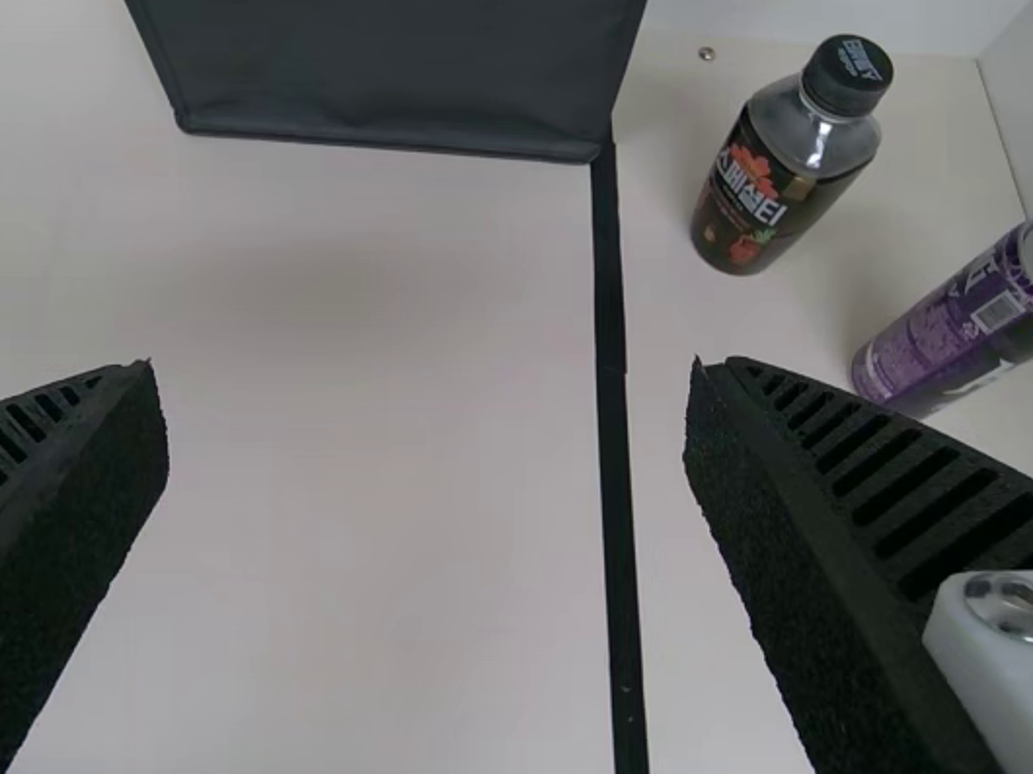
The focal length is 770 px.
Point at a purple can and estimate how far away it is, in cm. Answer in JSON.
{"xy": [1028, 295], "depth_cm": 35.0}
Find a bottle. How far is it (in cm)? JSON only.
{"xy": [805, 133], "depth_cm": 40.1}
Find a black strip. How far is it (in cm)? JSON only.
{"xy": [607, 244], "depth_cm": 51.5}
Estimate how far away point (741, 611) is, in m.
0.420
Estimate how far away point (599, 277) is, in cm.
50.4
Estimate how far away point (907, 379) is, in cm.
43.7
